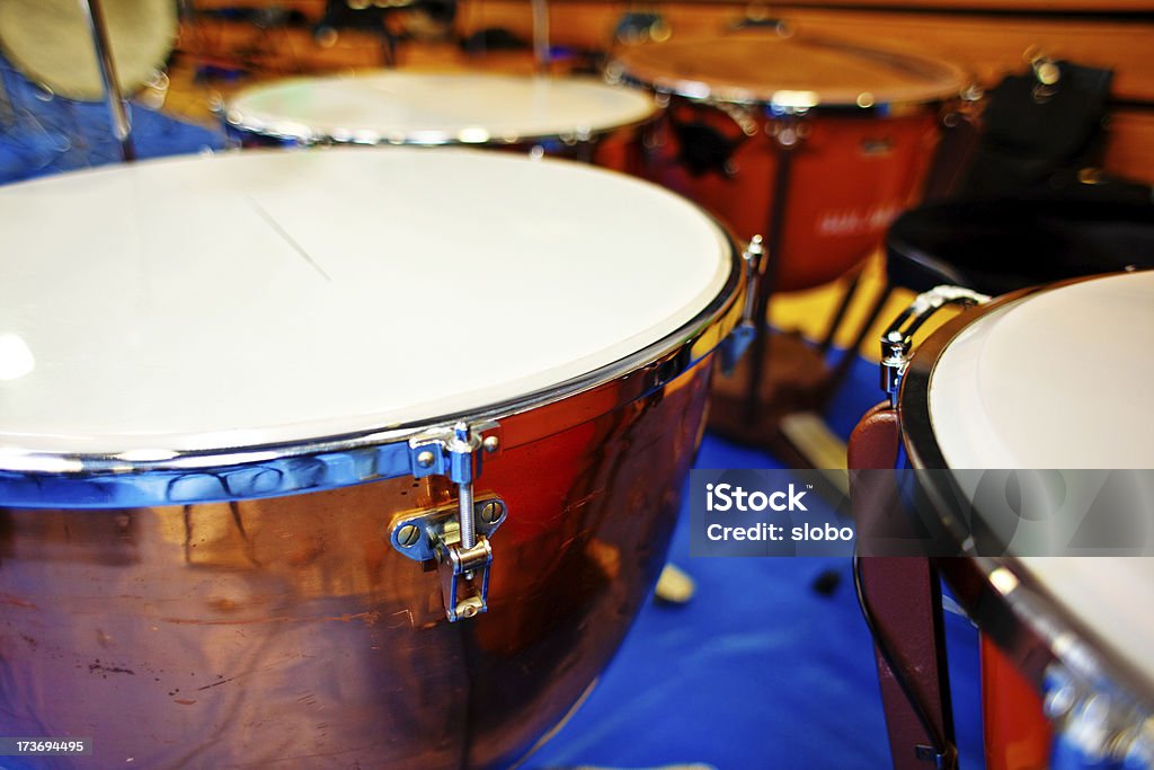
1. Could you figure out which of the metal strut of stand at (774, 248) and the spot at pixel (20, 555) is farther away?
the metal strut of stand at (774, 248)
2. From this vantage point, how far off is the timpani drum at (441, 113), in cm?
approximately 166.4 centimetres
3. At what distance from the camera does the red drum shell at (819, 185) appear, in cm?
approximately 177.6 centimetres
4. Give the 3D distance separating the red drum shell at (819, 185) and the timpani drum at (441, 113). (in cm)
approximately 66.1 centimetres
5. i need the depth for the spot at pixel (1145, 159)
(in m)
approximately 2.390 metres
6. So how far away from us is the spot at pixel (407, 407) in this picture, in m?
approximately 0.863 metres
